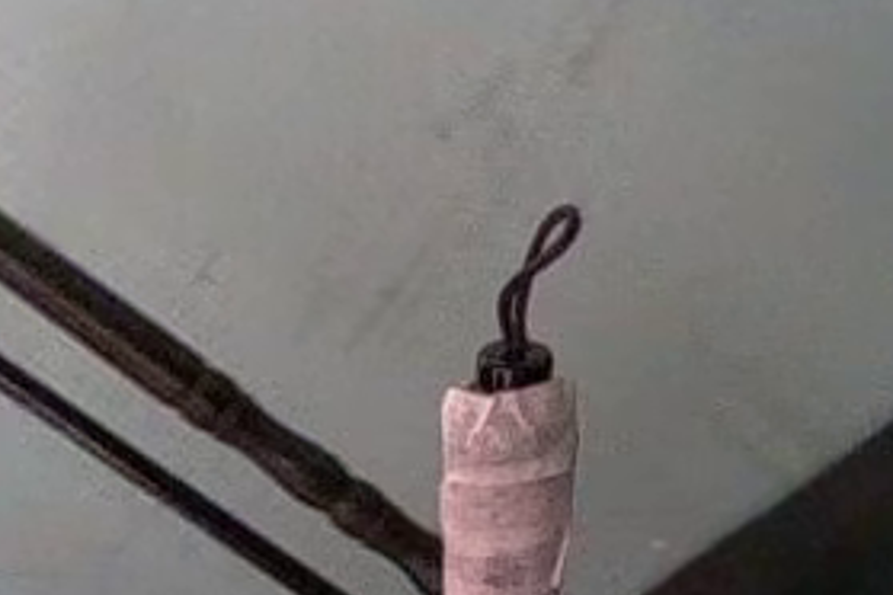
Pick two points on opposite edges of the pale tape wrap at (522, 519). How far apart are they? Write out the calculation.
Real span ≈ 1.4 cm
Edge pixels: (443, 519), (571, 519)
Span in pixels = 571 - 443 = 128 px
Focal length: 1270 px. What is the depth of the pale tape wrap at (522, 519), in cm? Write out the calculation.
Depth = focal length × real span / span in pixels = 1270 × 1.4 / 128 = 13.9 cm
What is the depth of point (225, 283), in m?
0.47
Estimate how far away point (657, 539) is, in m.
0.50
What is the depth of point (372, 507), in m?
0.28
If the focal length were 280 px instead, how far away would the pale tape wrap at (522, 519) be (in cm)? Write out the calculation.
Depth = focal length × real span / span in pixels = 280 × 1.4 / 128 = 3.1 cm
